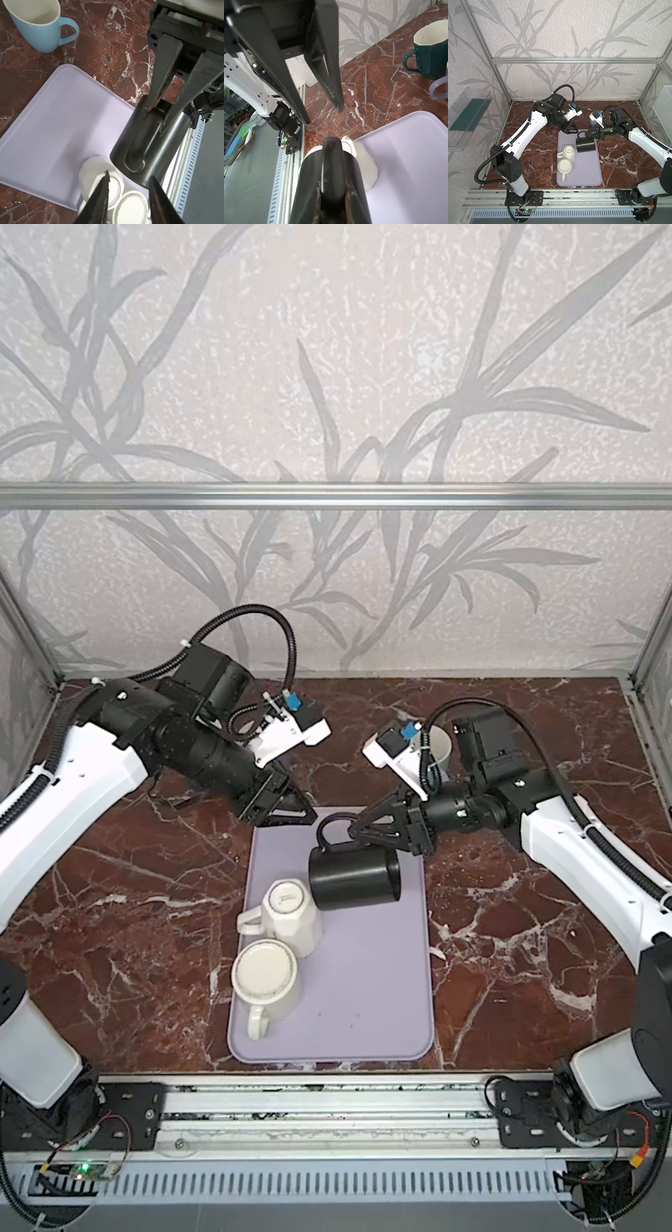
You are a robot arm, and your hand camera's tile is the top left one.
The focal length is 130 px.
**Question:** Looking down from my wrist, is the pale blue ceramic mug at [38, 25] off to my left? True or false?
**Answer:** True.

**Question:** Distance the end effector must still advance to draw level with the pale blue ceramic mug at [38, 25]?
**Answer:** The pale blue ceramic mug at [38, 25] is 0.192 metres ahead.

